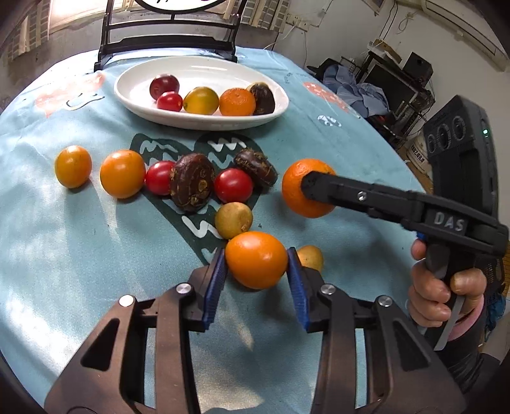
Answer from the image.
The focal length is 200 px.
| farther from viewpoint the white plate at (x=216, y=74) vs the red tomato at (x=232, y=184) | white plate |
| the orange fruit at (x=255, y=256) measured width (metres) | 0.036 |
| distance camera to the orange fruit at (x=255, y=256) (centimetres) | 10.7 |
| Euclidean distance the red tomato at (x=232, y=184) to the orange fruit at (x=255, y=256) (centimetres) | 6.3 |
